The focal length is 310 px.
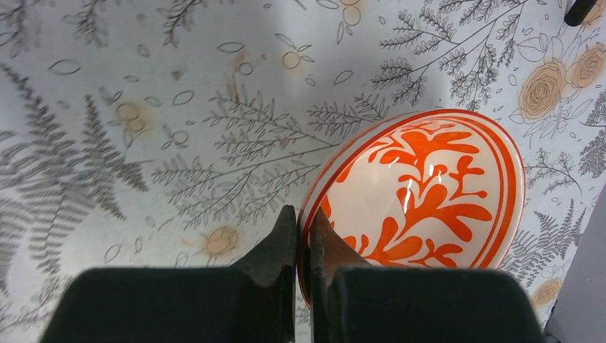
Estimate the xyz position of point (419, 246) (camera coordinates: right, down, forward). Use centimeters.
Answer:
(6.4, 4.1, 17.5)

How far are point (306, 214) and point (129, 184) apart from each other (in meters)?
0.09

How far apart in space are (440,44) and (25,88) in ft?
0.65

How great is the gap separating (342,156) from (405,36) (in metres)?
0.09

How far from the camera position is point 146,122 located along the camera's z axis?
0.14 m

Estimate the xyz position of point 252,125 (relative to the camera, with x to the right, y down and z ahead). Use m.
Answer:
(-0.027, -0.025, 0.157)

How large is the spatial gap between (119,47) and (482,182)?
183mm

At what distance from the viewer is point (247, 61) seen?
0.14m

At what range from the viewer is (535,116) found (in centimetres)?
21.8

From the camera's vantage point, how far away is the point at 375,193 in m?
0.17

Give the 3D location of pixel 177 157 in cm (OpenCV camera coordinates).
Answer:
(-6.3, -0.9, 15.2)

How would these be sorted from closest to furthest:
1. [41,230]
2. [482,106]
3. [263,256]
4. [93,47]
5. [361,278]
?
1. [361,278]
2. [263,256]
3. [93,47]
4. [41,230]
5. [482,106]

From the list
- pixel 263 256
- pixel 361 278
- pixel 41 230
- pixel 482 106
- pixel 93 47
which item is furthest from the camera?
pixel 482 106

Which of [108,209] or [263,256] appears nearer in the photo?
[263,256]

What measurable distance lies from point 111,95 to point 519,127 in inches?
9.89

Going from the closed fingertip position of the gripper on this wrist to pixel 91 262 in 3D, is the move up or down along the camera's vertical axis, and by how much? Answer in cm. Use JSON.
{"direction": "down", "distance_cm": 2.7}

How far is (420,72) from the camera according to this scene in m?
0.17

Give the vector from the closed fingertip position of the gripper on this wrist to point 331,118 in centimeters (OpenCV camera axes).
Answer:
(1.5, -4.9, 2.0)

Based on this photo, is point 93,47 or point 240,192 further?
point 240,192

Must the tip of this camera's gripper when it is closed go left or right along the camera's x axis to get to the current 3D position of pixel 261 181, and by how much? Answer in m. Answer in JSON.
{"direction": "left", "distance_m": 0.024}

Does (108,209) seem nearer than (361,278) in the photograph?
No

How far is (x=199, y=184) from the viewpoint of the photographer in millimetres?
161

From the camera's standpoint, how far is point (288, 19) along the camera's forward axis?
0.468 ft

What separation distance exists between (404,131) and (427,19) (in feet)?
0.21

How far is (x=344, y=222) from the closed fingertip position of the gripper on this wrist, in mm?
24

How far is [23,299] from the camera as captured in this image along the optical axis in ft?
0.51

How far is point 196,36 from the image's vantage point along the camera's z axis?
0.13 metres
